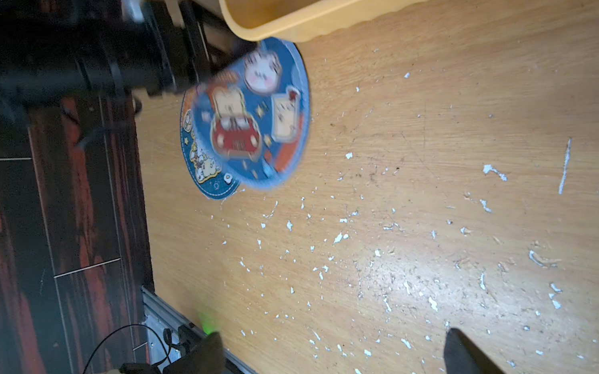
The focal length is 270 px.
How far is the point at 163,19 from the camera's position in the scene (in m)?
0.246

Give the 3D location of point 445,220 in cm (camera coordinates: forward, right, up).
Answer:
(20.0, 11.5, -2.5)

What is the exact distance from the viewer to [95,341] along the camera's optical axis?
66.7cm

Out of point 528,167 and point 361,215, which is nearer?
point 528,167

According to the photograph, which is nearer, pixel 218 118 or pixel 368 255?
pixel 368 255

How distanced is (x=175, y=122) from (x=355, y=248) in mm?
385

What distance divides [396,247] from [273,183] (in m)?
0.163

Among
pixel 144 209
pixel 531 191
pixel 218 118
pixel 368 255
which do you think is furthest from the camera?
pixel 144 209

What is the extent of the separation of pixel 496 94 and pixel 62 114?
744 mm

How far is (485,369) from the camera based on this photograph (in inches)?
2.77

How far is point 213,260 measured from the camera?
0.455m

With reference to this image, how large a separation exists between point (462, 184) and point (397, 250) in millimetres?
76

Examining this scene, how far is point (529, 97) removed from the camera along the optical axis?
0.519ft

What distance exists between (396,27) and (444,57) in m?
0.047

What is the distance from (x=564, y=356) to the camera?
0.158 meters

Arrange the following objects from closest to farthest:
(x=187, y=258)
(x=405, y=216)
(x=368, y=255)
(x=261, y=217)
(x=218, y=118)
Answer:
(x=405, y=216) → (x=368, y=255) → (x=261, y=217) → (x=218, y=118) → (x=187, y=258)

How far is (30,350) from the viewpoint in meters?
0.592

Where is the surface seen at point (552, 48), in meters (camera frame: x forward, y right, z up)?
(0.149, 0.152, 0.078)

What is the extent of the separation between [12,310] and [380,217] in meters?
0.733

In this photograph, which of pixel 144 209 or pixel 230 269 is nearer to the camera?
pixel 230 269

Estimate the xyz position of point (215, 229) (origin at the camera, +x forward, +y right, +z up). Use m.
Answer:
(0.437, -0.131, -0.063)

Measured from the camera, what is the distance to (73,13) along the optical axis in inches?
8.92

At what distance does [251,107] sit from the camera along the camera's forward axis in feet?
1.123
